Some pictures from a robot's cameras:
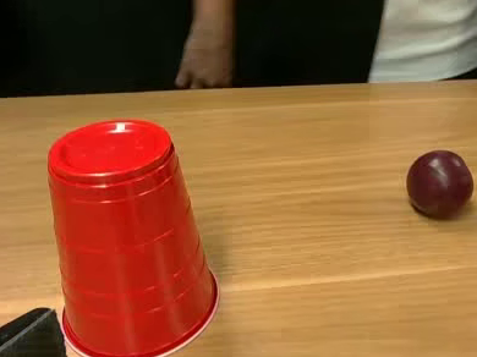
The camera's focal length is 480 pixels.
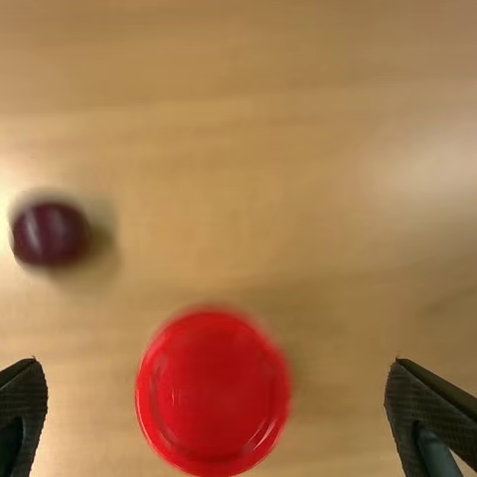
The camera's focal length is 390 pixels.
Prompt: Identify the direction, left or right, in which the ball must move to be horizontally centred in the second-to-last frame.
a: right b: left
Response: b

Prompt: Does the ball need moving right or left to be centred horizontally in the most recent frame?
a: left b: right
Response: b

